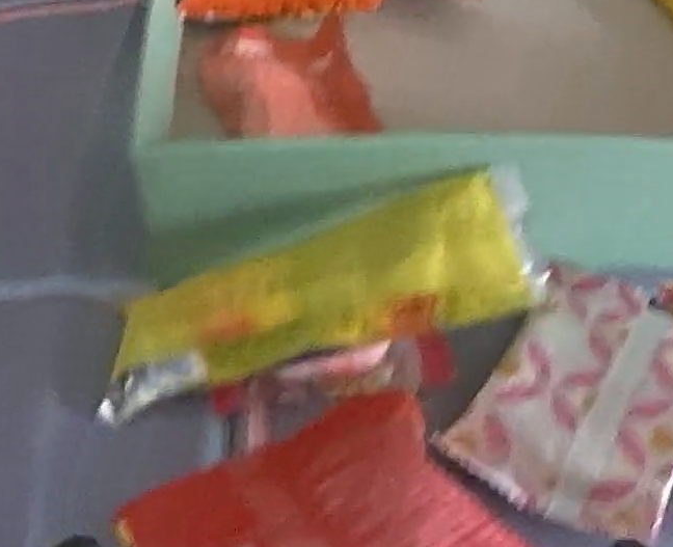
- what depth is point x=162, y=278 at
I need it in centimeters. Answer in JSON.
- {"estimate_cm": 22.4}
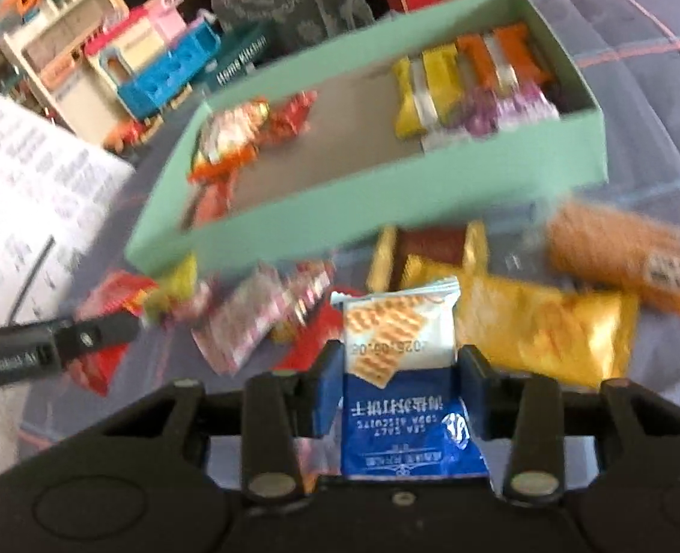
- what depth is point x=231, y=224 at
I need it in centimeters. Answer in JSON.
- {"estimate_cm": 31.1}
